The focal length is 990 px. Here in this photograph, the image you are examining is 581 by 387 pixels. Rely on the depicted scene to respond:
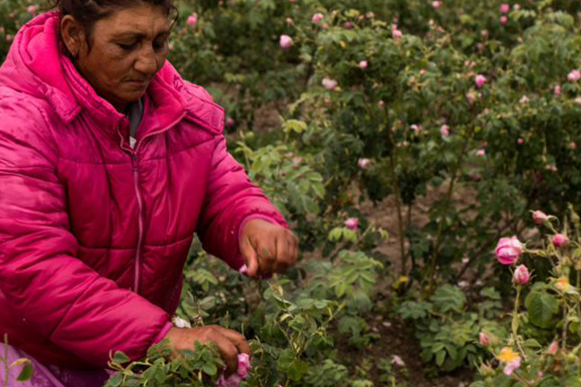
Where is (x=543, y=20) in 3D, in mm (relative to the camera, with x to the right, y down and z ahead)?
(1285, -880, 4957)

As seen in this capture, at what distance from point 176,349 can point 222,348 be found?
0.08m

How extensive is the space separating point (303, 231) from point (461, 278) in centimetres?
109

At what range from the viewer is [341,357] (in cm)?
411

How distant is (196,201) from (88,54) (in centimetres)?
39

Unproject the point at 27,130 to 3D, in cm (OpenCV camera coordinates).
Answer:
(-50, -12, 192)

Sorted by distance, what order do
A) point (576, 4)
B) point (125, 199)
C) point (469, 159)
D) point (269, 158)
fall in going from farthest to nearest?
point (576, 4)
point (469, 159)
point (269, 158)
point (125, 199)

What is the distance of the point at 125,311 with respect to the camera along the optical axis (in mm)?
1869

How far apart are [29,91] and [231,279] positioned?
1804mm

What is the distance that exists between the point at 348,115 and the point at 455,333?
3.20ft

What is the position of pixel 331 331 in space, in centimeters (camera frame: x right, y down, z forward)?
(17, 58, 420)

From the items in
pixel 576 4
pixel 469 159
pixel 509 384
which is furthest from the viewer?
pixel 576 4

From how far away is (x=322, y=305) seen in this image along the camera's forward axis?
210 centimetres

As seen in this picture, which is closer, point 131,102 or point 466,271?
point 131,102

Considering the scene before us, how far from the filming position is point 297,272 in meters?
3.78

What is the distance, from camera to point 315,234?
153 inches

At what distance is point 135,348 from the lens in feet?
6.12

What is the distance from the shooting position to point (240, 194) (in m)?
2.26

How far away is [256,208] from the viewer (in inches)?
87.0

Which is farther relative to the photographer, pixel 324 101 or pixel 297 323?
pixel 324 101

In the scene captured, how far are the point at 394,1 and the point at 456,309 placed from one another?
2769 millimetres

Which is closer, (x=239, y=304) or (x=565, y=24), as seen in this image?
(x=239, y=304)

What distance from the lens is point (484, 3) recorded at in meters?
6.25
